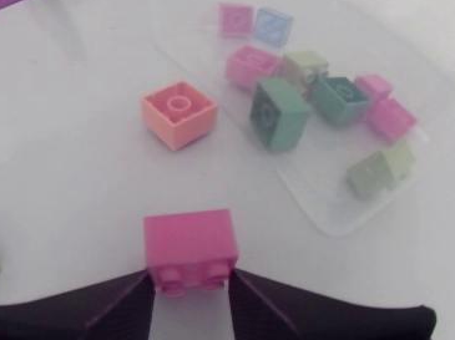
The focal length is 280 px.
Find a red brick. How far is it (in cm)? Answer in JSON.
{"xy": [180, 122], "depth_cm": 14.2}
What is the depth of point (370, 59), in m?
0.270
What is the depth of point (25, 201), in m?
0.138
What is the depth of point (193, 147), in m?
0.164
